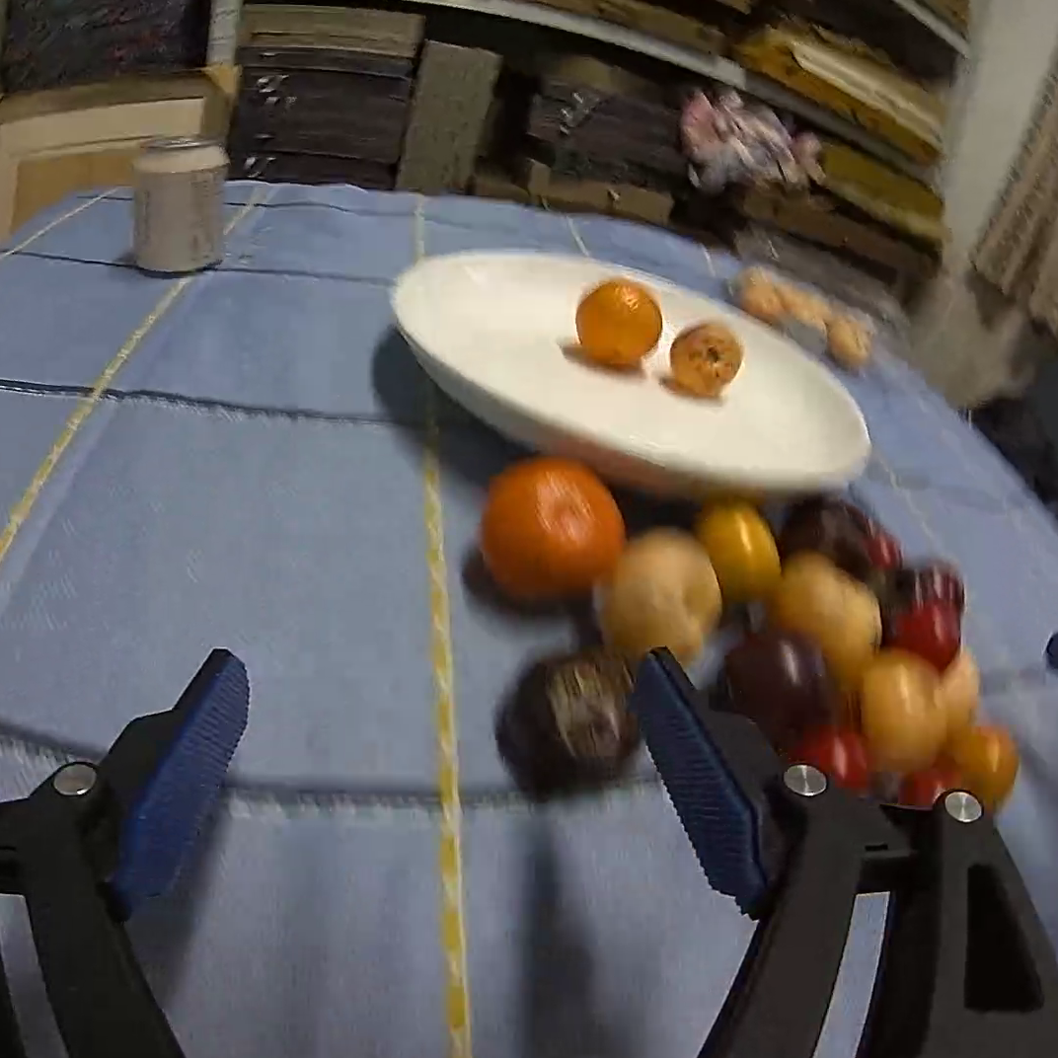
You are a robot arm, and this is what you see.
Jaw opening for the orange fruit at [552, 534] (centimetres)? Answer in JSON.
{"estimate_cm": 4.8}
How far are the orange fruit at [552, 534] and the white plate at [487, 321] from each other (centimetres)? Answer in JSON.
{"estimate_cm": 19.7}
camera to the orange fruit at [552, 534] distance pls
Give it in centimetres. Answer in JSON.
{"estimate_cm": 18.3}
